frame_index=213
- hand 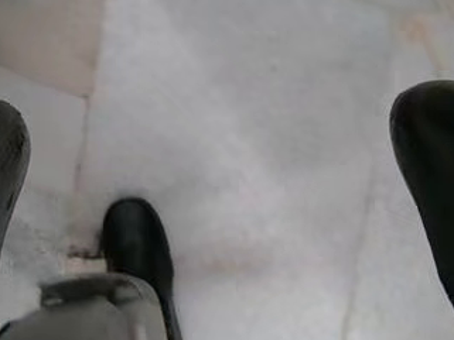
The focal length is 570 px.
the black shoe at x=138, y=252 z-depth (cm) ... 60.1
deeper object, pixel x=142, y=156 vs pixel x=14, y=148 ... pixel x=142, y=156
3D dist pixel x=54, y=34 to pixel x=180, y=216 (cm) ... 25.2
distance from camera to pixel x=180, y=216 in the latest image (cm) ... 65.0
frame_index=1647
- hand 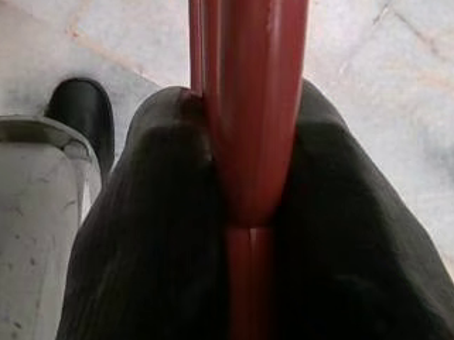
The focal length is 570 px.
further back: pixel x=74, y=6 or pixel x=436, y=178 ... pixel x=436, y=178
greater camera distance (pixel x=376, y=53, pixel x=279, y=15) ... pixel x=376, y=53
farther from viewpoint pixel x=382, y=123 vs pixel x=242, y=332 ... pixel x=382, y=123
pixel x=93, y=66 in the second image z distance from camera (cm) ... 60.1
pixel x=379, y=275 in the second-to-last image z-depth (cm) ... 67.8
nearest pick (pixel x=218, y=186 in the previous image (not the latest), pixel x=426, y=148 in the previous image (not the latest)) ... pixel x=426, y=148 in the previous image (not the latest)
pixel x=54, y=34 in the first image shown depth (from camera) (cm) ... 62.7
